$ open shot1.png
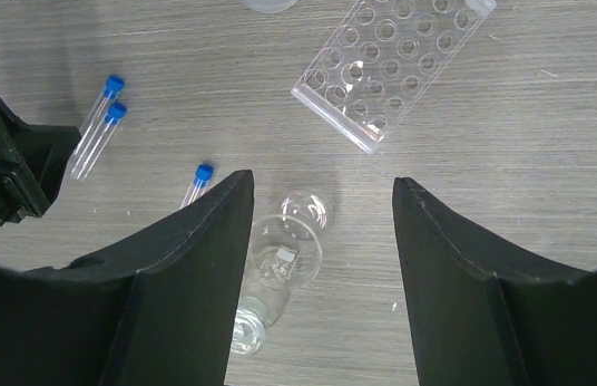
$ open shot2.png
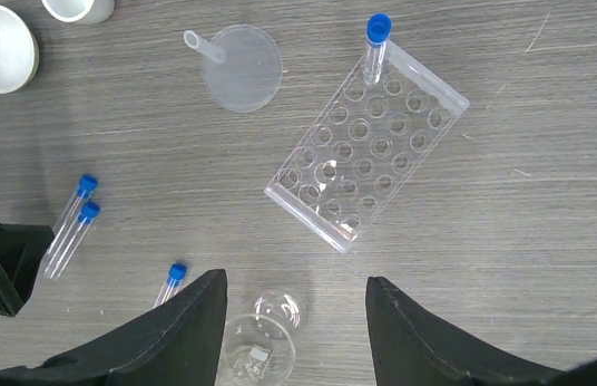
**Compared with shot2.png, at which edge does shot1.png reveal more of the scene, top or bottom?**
bottom

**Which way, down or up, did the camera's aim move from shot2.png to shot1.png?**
down

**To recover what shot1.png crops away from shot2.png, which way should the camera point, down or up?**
up

